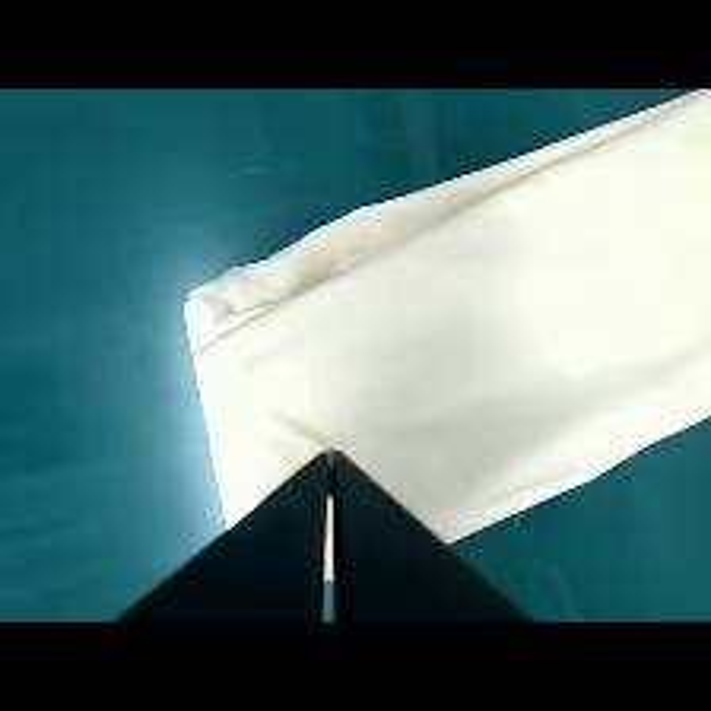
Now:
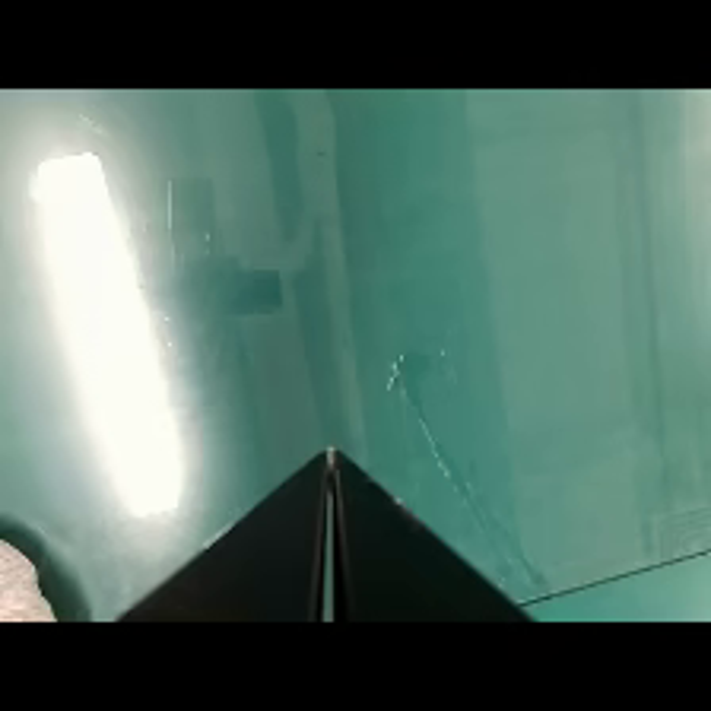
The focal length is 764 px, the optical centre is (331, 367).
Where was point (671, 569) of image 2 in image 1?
out of view
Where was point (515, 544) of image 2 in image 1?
out of view
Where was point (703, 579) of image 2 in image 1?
out of view
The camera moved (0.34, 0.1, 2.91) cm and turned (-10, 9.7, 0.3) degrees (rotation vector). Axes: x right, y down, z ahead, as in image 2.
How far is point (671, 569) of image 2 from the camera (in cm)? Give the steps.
Same point in image 1: out of view, so can't triangulate
Depth ≈ 45.1 cm
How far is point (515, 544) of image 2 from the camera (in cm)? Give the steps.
Same point in image 1: out of view, so can't triangulate
Depth ≈ 42.4 cm
